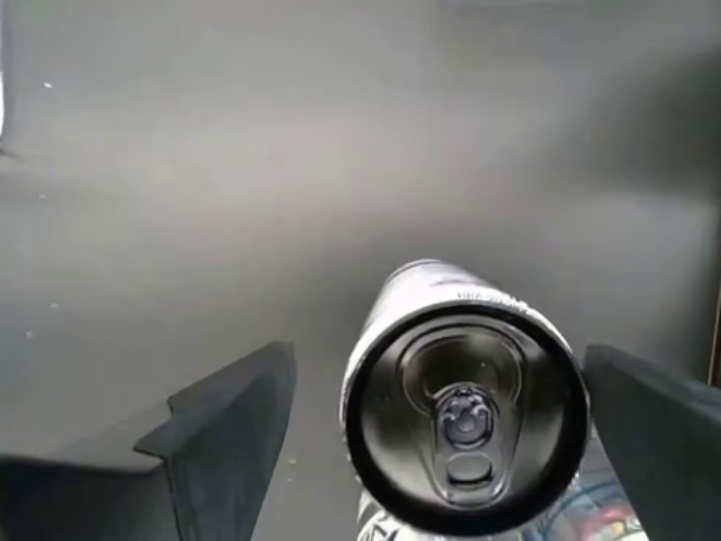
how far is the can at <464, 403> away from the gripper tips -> 1.3 centimetres.
